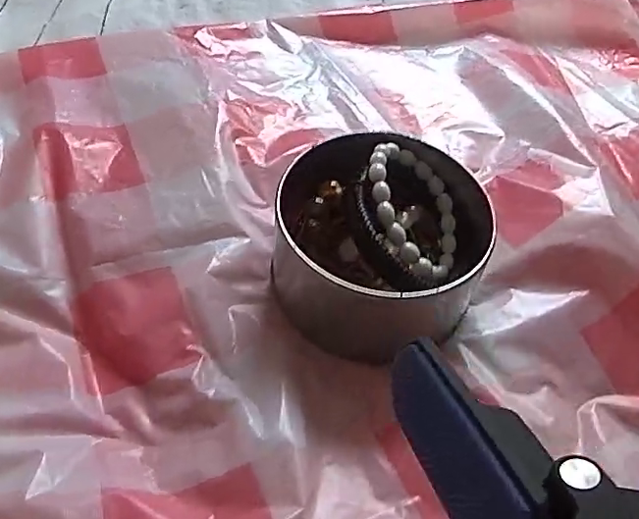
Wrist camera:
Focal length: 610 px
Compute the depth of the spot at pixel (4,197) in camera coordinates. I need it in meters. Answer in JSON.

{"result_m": 0.276}

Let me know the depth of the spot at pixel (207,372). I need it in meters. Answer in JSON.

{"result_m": 0.241}

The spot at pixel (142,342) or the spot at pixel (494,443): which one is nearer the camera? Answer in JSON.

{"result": "spot at pixel (494,443)"}

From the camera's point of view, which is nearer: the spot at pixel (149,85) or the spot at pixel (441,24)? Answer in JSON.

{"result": "spot at pixel (149,85)"}

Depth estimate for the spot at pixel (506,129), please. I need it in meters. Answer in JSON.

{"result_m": 0.371}

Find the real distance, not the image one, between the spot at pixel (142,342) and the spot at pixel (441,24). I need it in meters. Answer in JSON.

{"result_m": 0.347}

